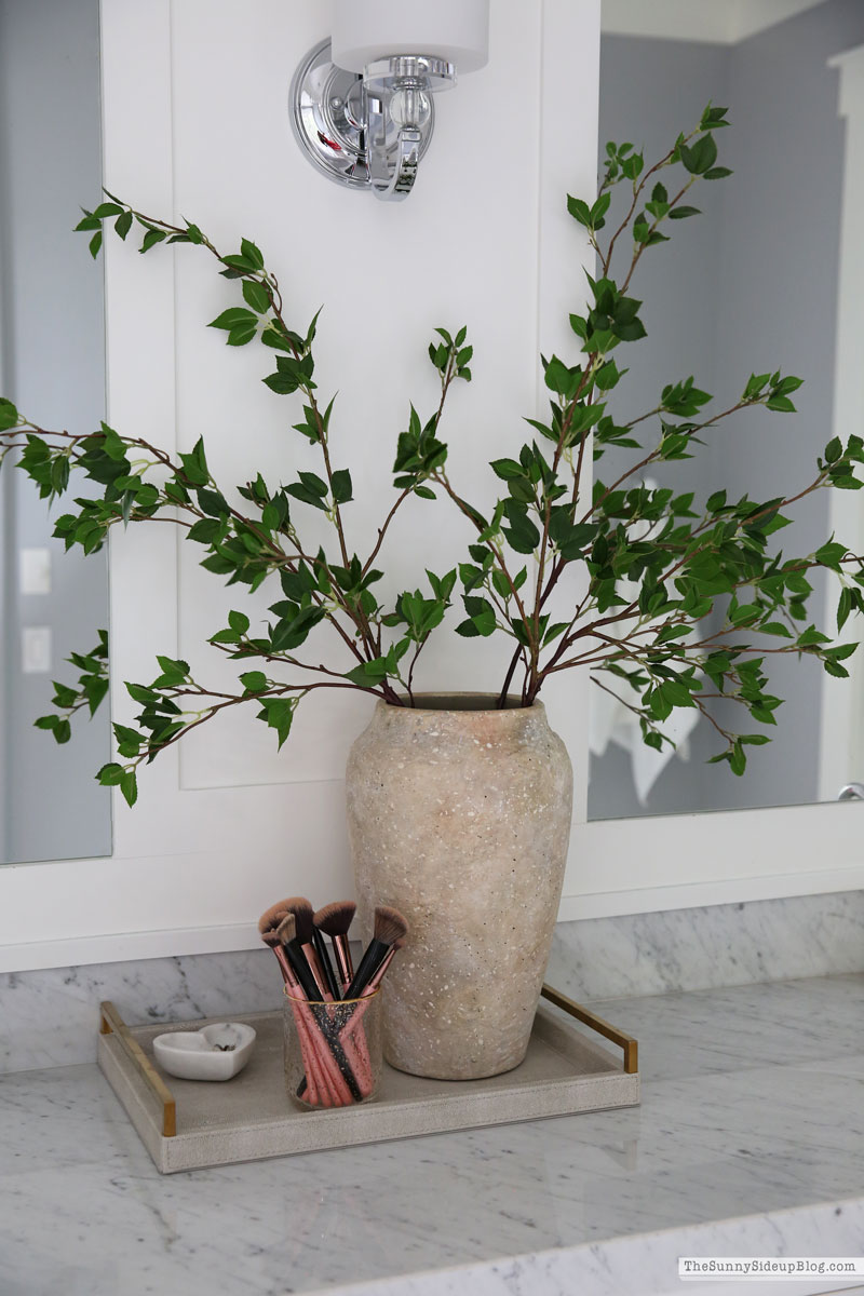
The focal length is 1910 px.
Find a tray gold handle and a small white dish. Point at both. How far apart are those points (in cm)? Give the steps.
Tray gold handle: pixel (142, 1063), depth ≈ 155.3 cm
Small white dish: pixel (206, 1051), depth ≈ 161.3 cm
Offset in the image plane ≈ 4.6 cm
Depth offset = 161.3 - 155.3 = 6.0 cm
Distance = √(offset in the image plane² + depth offset²) = √(4.6² + 6.0²) = 7.6 cm
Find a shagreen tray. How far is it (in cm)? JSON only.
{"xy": [390, 1115], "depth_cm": 153.0}
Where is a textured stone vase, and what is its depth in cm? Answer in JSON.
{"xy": [460, 873], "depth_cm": 153.6}
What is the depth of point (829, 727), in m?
2.033
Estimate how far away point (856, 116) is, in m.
1.997
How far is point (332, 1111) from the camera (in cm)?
151.7
